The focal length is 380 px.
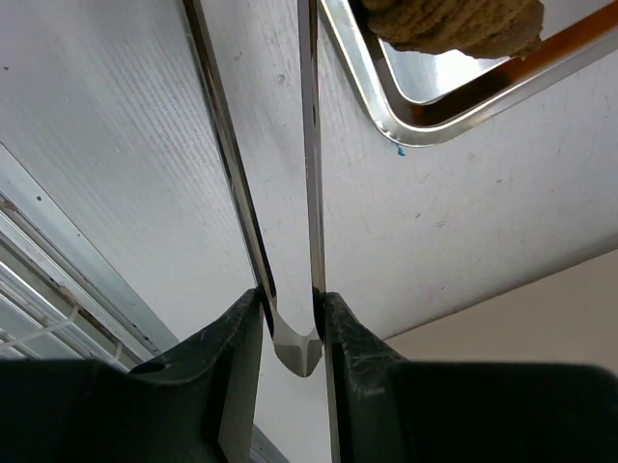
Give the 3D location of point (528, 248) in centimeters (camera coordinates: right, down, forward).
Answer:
(18.3, 1.1, 30.4)

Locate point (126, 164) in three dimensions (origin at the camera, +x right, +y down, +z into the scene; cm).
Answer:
(-9.2, -3.7, 19.7)

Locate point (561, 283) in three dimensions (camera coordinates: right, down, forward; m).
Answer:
(0.194, 0.036, 0.280)

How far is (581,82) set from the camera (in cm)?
21.6

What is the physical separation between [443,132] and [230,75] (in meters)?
0.124

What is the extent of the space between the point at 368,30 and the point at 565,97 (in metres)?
0.132

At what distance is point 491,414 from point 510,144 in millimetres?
246

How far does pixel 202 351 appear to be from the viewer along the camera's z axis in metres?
0.071

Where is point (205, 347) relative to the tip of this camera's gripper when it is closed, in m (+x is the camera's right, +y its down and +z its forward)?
(-0.013, 0.005, -0.076)

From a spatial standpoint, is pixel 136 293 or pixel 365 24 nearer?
pixel 365 24

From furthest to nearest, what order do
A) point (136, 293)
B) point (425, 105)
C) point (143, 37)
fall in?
point (136, 293)
point (425, 105)
point (143, 37)

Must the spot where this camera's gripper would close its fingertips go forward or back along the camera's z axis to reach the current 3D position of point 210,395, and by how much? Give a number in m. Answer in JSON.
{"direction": "back", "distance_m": 0.099}

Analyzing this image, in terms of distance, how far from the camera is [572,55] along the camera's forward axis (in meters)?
0.201

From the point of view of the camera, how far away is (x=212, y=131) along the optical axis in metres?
0.195

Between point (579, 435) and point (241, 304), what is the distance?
0.283 feet

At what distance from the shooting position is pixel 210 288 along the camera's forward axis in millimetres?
269

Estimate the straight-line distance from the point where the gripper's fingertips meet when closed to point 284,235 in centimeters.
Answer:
10.1

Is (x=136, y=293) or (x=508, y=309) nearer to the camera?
(x=136, y=293)

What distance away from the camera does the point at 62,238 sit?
221mm

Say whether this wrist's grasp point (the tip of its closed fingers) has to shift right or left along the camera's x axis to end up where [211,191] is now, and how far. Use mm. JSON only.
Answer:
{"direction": "left", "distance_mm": 46}

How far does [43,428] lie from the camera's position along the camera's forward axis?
1.16 inches

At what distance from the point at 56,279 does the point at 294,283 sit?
0.157m

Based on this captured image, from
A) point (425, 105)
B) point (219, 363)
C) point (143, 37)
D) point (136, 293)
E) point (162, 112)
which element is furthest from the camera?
point (136, 293)

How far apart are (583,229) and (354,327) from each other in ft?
0.977

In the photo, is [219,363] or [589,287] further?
[589,287]

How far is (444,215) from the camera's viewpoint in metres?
0.265

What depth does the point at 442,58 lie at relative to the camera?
7.42 inches
